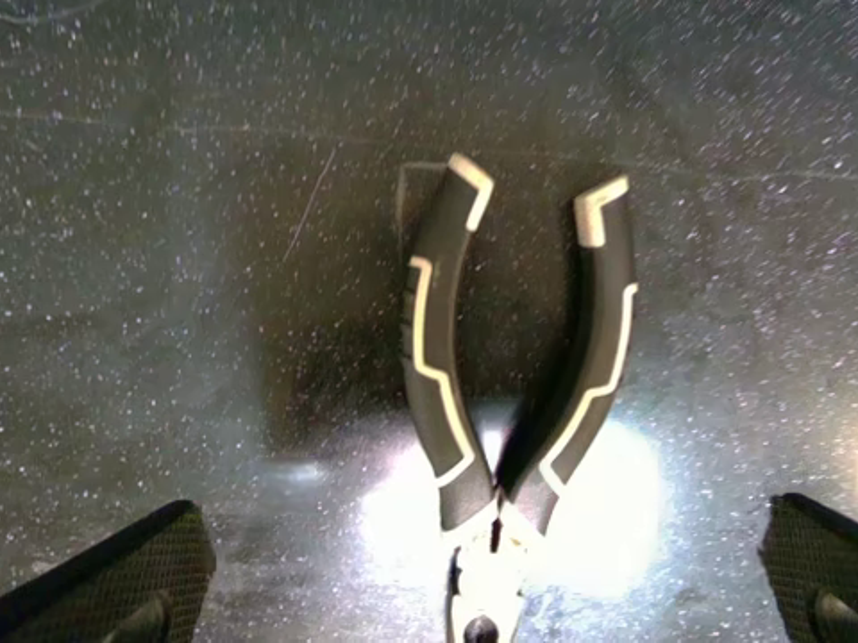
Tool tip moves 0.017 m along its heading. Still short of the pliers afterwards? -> yes
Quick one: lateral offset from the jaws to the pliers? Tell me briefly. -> Estimate: 0.003 m to the right.
